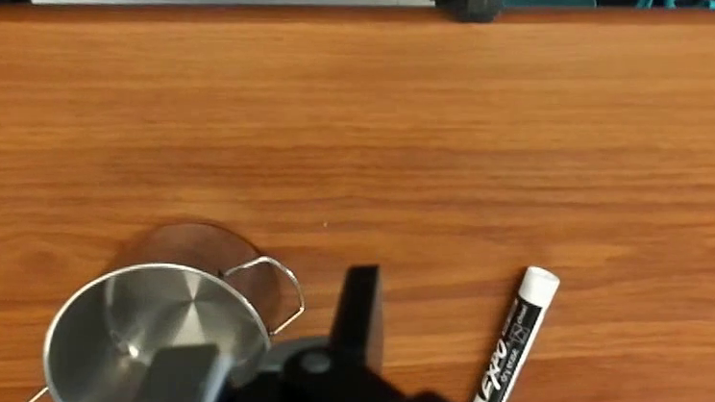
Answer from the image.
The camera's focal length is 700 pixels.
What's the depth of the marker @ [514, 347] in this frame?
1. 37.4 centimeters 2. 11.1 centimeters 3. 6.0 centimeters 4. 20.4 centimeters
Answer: 1
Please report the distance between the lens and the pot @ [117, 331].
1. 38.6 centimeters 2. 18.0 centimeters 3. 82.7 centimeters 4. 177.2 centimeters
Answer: 1
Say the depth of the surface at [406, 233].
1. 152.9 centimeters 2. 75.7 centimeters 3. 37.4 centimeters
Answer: 3
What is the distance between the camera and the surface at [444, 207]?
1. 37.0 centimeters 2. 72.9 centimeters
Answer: 1
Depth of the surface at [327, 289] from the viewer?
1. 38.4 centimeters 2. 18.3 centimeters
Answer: 1
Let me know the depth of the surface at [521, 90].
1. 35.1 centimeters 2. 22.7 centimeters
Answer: 1
